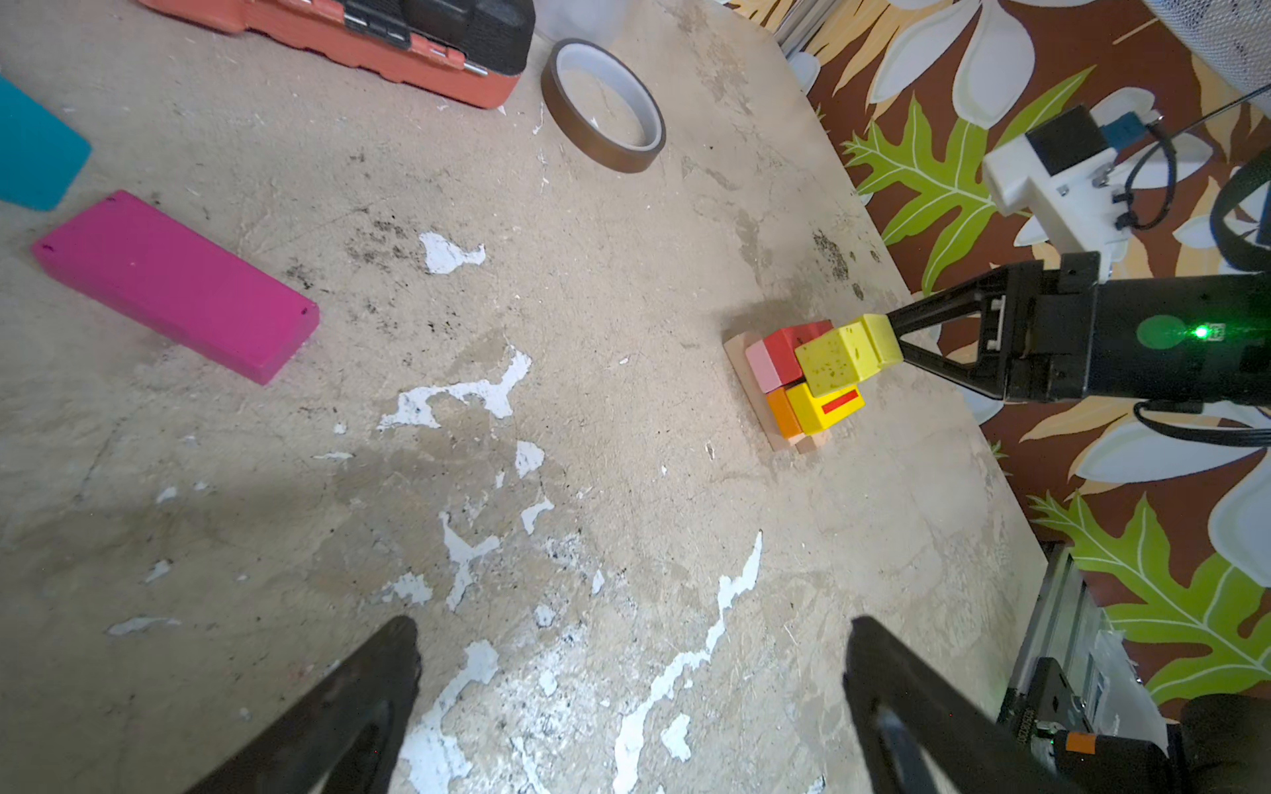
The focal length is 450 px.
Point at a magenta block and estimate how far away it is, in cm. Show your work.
Pixel: (121, 252)
Edge pixels: (151, 327), (202, 237)
Span in the image = sqrt((202 - 151)^2 + (327 - 237)^2) = 103 px
Physical span: about 3.1 cm
Distance from the camera = focal length * physical span / span in the image = 450 * 3.1 / 103 = 13.5 cm
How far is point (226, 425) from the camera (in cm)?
14.4
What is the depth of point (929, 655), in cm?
31.0
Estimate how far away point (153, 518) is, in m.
0.127
